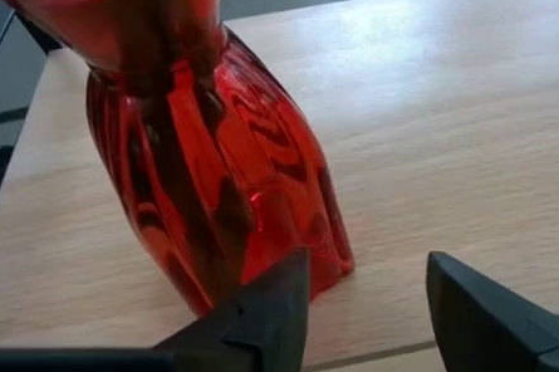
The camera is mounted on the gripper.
Does the red vase lie closer than 0.02 m to the tips of the claw?
(A) No
(B) Yes
Answer: A
